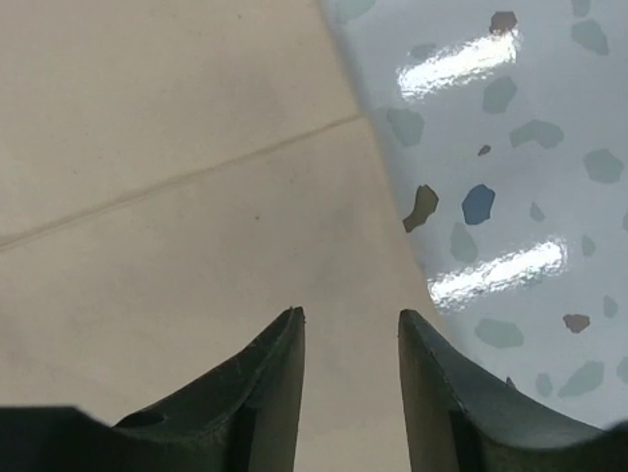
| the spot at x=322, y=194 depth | 20.1 centimeters |
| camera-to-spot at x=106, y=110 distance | 19.9 centimeters |
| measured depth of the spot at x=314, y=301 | 21.2 centimeters |
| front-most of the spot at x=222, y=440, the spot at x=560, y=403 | the spot at x=222, y=440 |
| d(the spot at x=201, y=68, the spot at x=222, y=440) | 15.7 centimeters |
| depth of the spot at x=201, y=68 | 19.3 centimeters |
